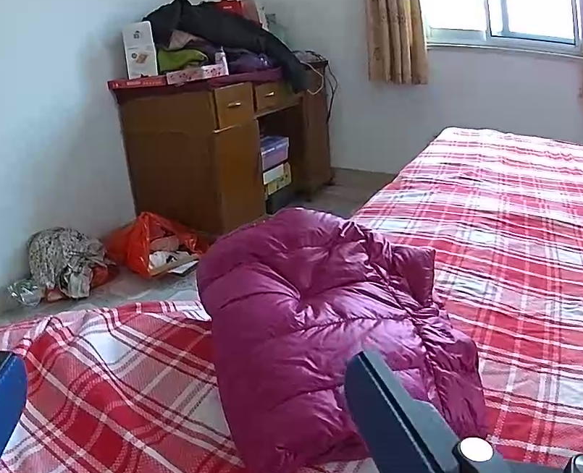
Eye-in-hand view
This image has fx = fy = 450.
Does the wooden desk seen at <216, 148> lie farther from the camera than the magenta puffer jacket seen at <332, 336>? Yes.
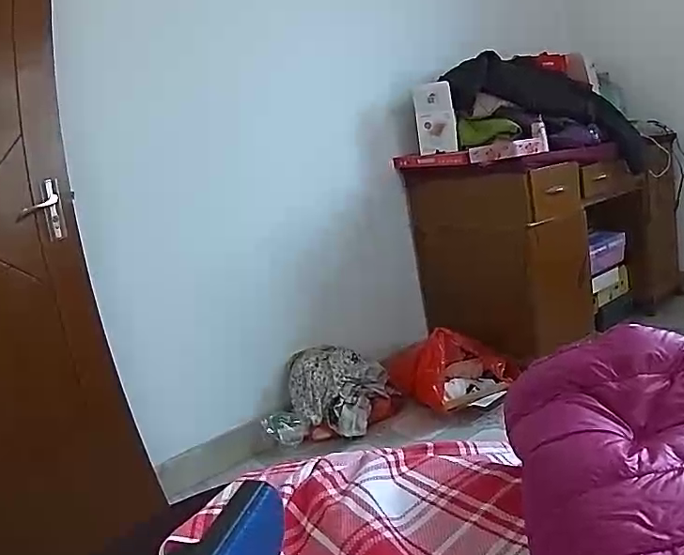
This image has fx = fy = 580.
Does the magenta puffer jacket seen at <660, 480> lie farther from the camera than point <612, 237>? No.
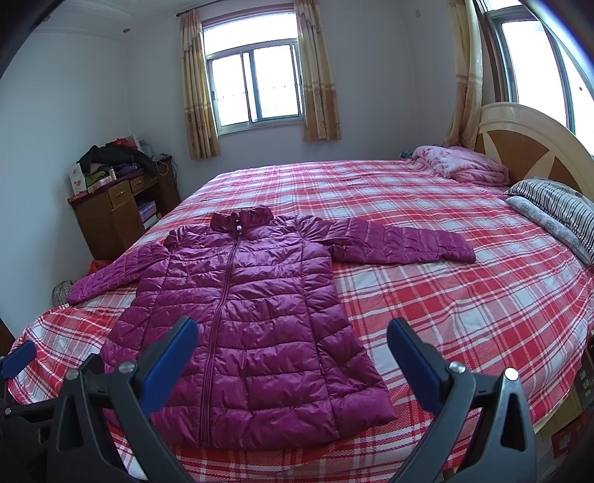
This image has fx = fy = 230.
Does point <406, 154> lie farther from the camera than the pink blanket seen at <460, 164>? Yes.
